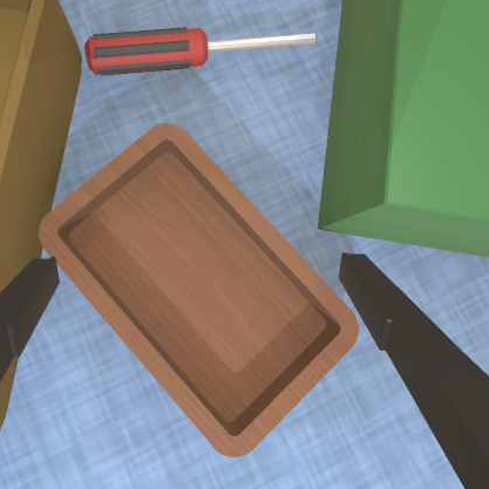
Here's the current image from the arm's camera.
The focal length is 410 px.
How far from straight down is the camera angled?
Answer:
10 deg.
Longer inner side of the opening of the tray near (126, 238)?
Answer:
0.119 m.
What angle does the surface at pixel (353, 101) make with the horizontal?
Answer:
90 deg.
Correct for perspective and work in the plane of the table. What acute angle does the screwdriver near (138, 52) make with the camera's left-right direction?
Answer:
8 deg.
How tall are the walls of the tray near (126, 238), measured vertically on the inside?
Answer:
0.018 m.
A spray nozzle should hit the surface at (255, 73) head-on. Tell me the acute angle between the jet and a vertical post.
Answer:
0 deg.
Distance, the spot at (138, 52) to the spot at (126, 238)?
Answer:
0.094 m.
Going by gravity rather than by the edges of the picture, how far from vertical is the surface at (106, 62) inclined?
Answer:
38 deg.
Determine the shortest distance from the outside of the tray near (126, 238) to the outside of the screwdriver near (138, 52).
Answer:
0.036 m.
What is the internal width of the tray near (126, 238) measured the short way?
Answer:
0.067 m.
